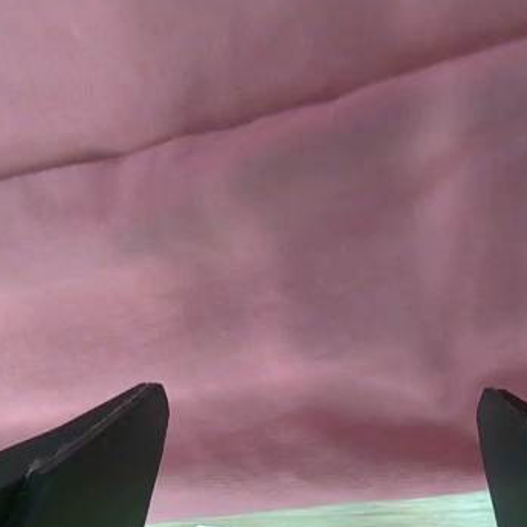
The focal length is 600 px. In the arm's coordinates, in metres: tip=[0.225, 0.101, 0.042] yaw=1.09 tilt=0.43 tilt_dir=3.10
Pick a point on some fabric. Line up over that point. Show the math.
Fabric: pixel (332, 199)
Going straight down, the gripper lands at: (340, 340)
Error right in the picture ≈ -0.002 m
Error up in the picture ≈ 0.043 m
Picture right, in the arm's axes = (cos(yaw), sin(yaw)) = (cos(1.09), sin(1.09)) = (0.462, 0.887)
Picture up, in the arm's axes = (-sin(yaw), cos(yaw)) = (-0.887, 0.462)
Move = error right × picture right + error up × picture up = -0.002 × (0.462, 0.887) + 0.043 × (-0.887, 0.462) = (-0.039, 0.018) m
New position = tip + move = (0.225, 0.101) + (-0.039, 0.018) = (0.186, 0.119) m
Length of the move = √((-0.039)² + 0.018²) = 0.043 m
Already lined up (within 0.02 m)? 0.043 ≥ 0.02, so no
